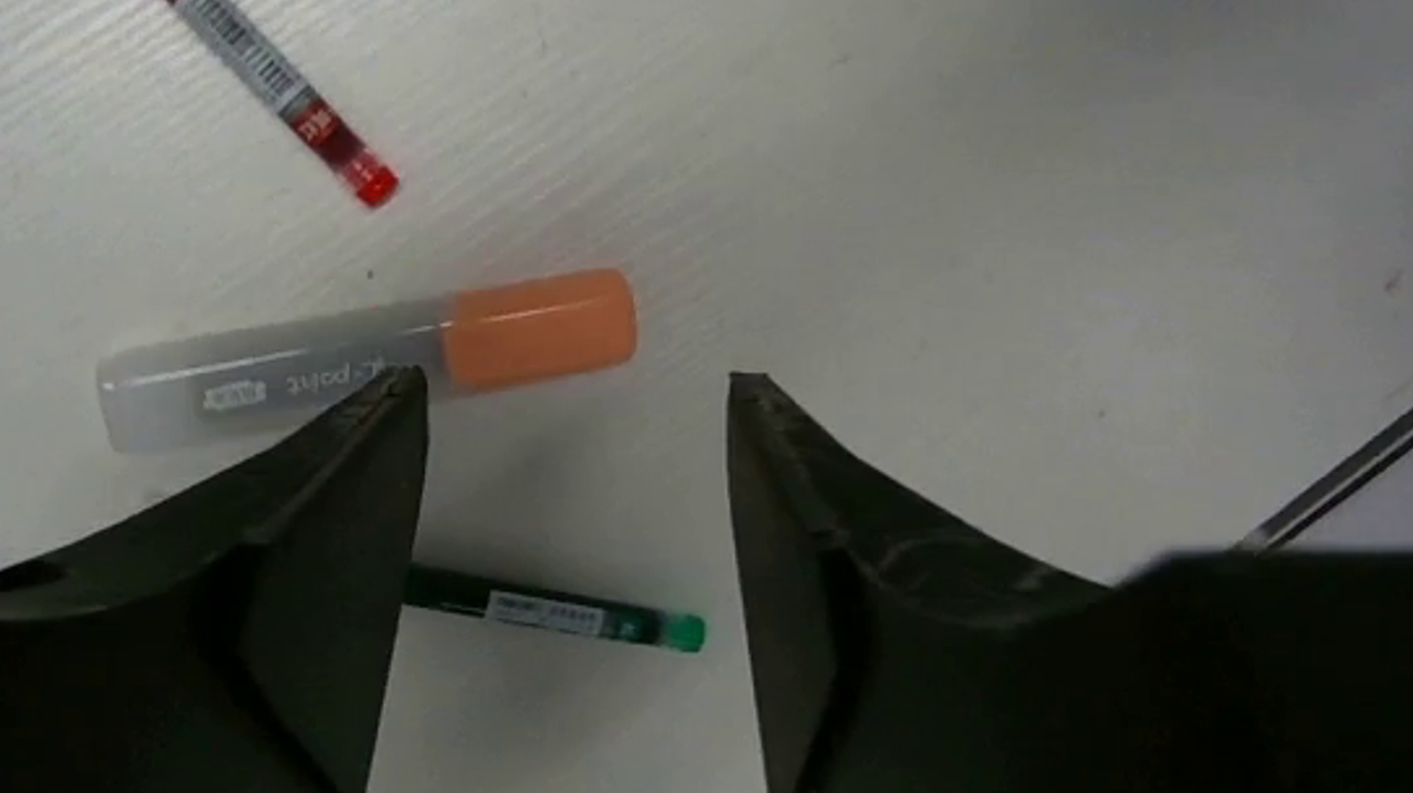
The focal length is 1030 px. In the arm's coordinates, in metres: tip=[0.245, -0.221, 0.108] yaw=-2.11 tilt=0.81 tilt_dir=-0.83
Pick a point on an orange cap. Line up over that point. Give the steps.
Orange cap: at (556, 327)
Spot straight below the gripper: (478, 308)
Offset right in the picture ≈ 0.017 m
Offset up in the picture ≈ -0.005 m
Picture right, in the arm's axes = (cos(yaw), sin(yaw)) = (cos(-2.11), sin(-2.11)) = (-0.513, -0.858)
Picture up, in the arm's axes = (-sin(yaw), cos(yaw)) = (0.858, -0.513)
Move = offset right * picture right + offset up * picture up = 0.017 * (-0.513, -0.858) + (-0.005) * (0.858, -0.513) = (-0.013, -0.012) m
New position = tip + move = (0.245, -0.221) + (-0.013, -0.012) = (0.232, -0.233) m
Distance to move = sqrt((-0.013)^2 + (-0.012)^2) = 0.018 m
Lined up before moving (within 0.02 m)? 0.018 < 0.02, so yes
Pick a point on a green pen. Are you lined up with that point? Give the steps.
Green pen: at (434, 588)
Spot straight below the gripper: (478, 308)
Offset right in the picture ≈ -0.011 m
Offset up in the picture ≈ -0.068 m
Picture right, in the arm's axes = (cos(yaw), sin(yaw)) = (cos(-2.11), sin(-2.11)) = (-0.513, -0.858)
Picture up, in the arm's axes = (-sin(yaw), cos(yaw)) = (0.858, -0.513)
Move = offset right * picture right + offset up * picture up = -0.011 * (-0.513, -0.858) + (-0.068) * (0.858, -0.513) = (-0.053, 0.044) m
New position = tip + move = (0.245, -0.221) + (-0.053, 0.044) = (0.192, -0.177) m
Distance to move = sqrt((-0.053)^2 + 0.044^2) = 0.069 m
Lined up (within 0.02 m)? 0.069 >= 0.02, so no
